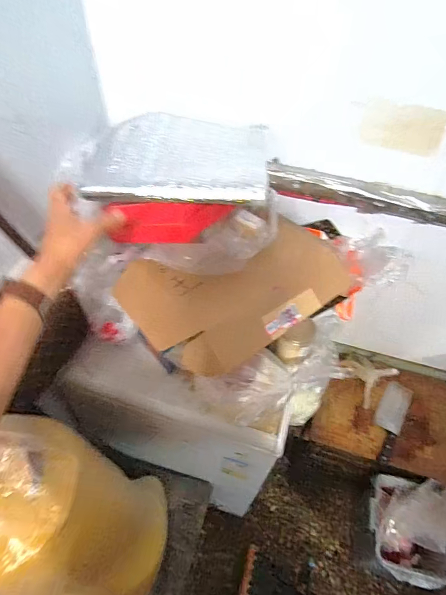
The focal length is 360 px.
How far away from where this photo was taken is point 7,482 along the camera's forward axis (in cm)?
56.4

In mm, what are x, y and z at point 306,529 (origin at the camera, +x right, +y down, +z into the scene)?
(315, 878, 1372)

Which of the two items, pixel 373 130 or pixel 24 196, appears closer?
pixel 24 196

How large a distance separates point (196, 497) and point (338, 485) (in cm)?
67.6

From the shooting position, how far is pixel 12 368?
1.266 ft

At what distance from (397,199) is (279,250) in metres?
0.287

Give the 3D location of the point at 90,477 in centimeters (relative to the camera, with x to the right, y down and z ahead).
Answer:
(-24.1, 32.7, 65.9)

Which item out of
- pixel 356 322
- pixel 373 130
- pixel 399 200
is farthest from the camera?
pixel 356 322

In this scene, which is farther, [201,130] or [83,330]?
[83,330]

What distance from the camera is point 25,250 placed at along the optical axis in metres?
0.696

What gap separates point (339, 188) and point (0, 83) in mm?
698

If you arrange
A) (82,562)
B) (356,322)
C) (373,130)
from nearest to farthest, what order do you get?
1. (82,562)
2. (373,130)
3. (356,322)

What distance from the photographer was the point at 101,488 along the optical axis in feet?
2.275

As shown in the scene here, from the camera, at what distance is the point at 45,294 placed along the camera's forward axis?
0.431 m

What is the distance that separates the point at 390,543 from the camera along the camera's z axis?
1121mm

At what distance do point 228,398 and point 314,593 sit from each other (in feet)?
3.443

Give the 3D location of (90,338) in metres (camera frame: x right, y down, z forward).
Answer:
(-0.309, 0.096, 0.845)

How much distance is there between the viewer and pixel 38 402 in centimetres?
79.4

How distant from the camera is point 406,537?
1.124 m

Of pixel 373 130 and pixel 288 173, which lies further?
pixel 373 130

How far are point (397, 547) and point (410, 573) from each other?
6.9 centimetres

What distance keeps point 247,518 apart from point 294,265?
1135mm

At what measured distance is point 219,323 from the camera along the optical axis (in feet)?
2.233
